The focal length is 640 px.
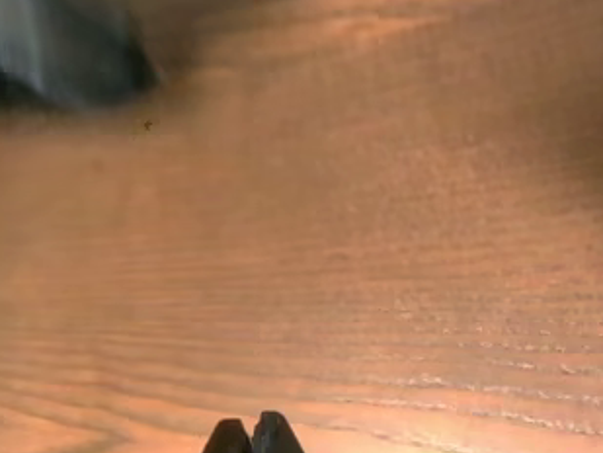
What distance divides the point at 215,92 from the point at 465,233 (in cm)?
14.4

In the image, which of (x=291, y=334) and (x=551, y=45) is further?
(x=291, y=334)

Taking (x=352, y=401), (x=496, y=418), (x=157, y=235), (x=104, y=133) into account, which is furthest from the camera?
(x=104, y=133)

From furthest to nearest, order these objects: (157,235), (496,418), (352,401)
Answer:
(157,235)
(352,401)
(496,418)

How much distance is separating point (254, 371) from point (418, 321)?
77 mm

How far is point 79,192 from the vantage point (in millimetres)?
349

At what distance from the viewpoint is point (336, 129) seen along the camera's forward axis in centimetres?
28.5

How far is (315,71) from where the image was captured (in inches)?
11.66

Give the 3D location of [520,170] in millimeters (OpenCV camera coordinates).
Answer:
(82, -21, 248)

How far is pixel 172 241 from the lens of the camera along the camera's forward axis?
314mm

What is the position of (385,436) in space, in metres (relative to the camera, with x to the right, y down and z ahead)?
(0.032, 0.082, 0.251)

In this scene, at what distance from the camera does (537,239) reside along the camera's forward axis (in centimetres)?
24.1

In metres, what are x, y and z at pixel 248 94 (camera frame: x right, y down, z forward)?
(-0.026, -0.064, 0.310)

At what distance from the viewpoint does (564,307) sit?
0.764 ft

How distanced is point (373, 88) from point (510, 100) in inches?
2.27

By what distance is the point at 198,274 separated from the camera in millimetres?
303

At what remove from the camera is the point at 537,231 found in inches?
9.50

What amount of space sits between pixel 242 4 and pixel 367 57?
79mm

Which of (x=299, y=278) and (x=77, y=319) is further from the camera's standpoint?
(x=77, y=319)

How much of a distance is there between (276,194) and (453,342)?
0.10 metres

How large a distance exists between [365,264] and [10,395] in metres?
0.22

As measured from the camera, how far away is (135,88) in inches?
13.39

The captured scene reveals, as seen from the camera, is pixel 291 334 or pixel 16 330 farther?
pixel 16 330
